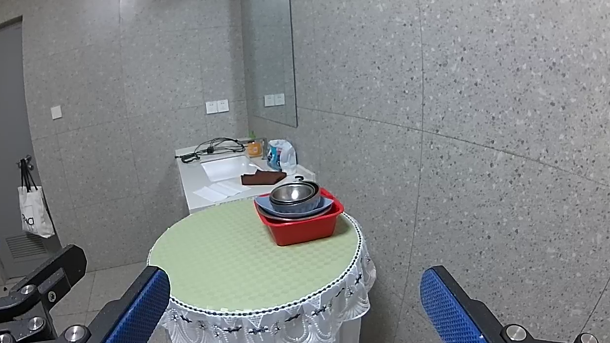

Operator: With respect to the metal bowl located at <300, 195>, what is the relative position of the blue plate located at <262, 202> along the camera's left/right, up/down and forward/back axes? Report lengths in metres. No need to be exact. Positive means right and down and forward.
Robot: -0.10, 0.02, -0.01
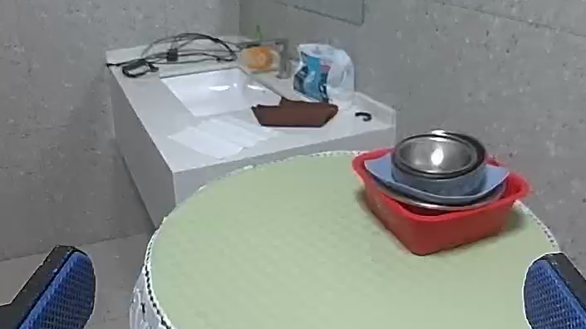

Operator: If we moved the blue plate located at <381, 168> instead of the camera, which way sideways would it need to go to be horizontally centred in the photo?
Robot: left
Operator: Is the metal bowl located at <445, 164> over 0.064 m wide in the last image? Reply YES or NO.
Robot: YES
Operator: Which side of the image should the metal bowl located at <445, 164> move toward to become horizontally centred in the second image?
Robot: left
